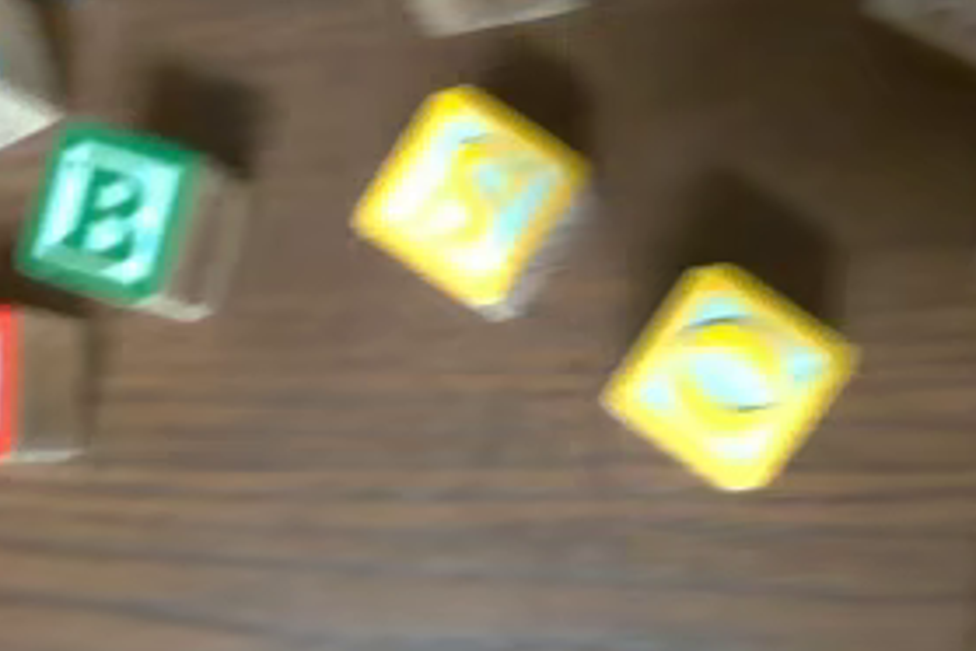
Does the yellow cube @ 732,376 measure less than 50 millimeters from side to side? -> yes
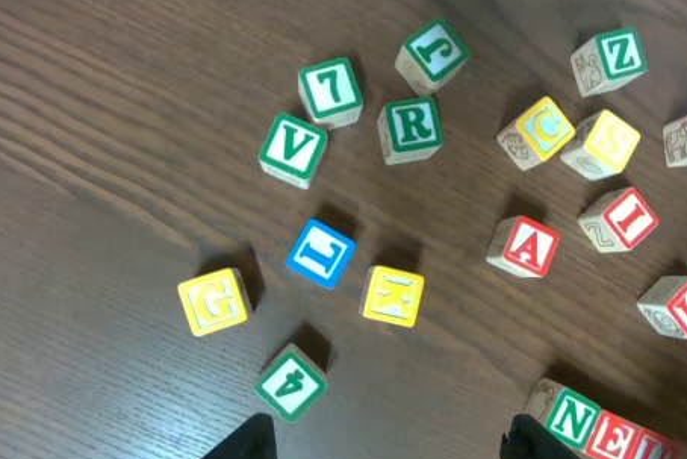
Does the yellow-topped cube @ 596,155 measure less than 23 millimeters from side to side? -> no
